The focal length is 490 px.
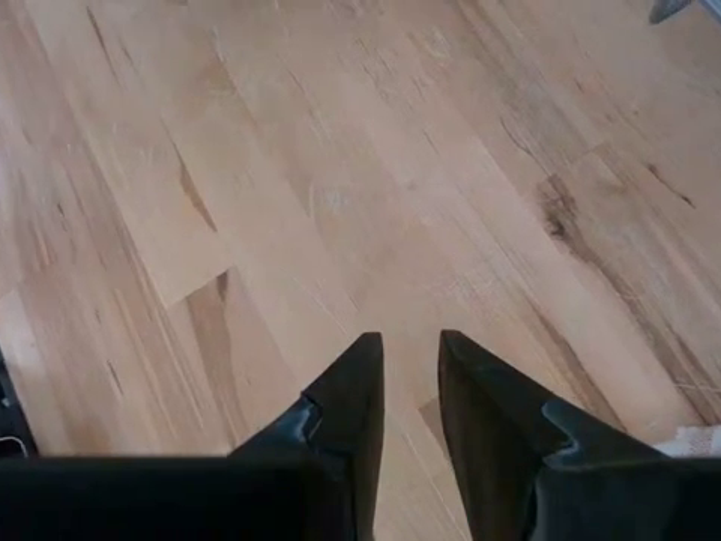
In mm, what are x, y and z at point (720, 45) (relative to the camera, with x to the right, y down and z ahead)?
(152, -95, 201)

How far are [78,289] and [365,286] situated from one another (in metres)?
0.16

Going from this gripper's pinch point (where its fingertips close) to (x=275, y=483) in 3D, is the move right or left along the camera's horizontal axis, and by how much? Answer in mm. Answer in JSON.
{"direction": "left", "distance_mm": 19}

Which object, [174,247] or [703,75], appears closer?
[703,75]

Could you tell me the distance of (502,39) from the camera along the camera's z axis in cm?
22.4

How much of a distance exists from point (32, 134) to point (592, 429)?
1.078ft

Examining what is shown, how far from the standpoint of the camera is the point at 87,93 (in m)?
0.28

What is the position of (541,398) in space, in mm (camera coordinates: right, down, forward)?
(27, 19, 73)

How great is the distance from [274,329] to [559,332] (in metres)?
0.13

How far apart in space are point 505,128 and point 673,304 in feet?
0.33

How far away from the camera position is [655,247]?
0.20 meters

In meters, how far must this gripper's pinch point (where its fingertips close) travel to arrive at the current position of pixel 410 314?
0.11

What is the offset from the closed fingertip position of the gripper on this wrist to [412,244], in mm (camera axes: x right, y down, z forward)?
(10, -30, 112)

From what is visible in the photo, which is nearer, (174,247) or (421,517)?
(421,517)

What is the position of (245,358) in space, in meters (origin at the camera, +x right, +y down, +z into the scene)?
(-0.054, 0.042, 0.233)

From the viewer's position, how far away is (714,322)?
0.613 ft

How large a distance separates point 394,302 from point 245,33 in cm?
16.4

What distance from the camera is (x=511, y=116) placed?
0.22 metres

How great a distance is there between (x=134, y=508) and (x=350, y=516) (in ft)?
0.10

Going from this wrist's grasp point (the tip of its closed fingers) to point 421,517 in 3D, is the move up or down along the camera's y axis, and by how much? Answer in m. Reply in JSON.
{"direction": "down", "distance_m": 0.085}

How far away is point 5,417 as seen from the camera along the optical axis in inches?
10.16

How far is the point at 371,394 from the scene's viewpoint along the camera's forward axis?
0.08m

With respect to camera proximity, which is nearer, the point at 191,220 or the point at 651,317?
the point at 651,317

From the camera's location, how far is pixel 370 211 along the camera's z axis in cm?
22.8

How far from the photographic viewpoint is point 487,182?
21.7 centimetres
